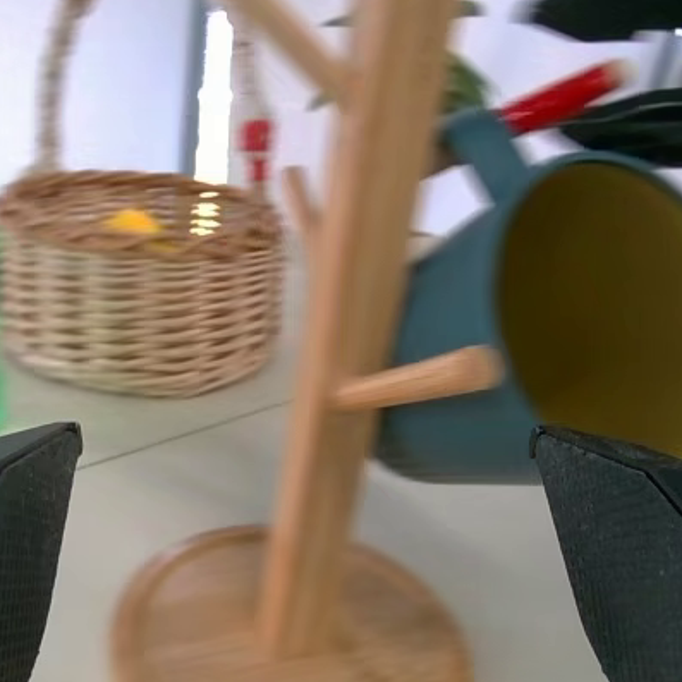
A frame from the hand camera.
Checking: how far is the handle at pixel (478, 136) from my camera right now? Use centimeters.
16.9
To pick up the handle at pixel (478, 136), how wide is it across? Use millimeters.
14
